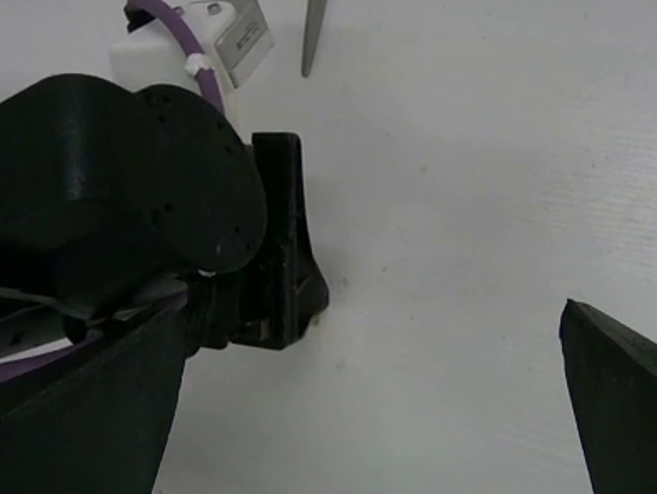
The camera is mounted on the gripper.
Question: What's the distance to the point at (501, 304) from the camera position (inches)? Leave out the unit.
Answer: 13.8

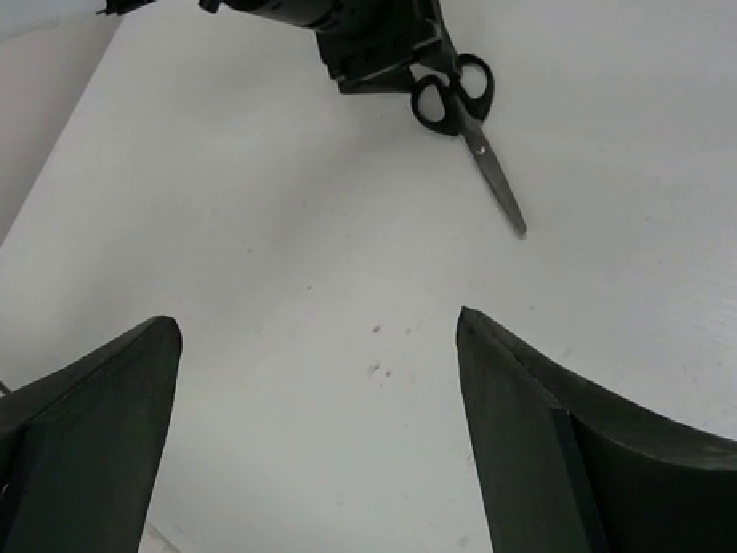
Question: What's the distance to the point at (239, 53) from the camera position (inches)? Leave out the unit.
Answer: 24.3

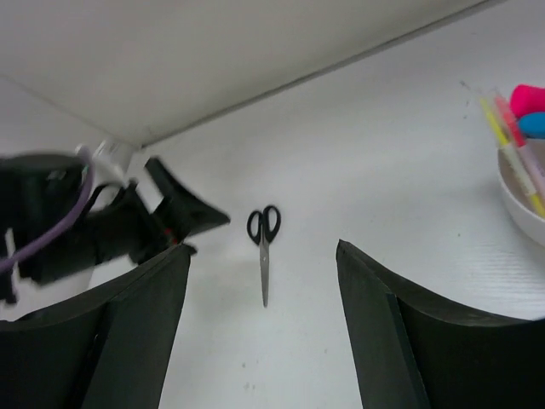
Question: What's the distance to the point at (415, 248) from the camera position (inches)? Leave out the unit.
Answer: 15.3

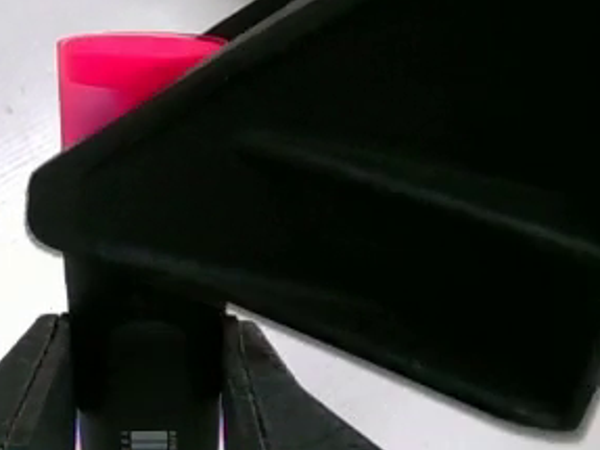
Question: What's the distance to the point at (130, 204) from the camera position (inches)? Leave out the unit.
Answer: 4.4

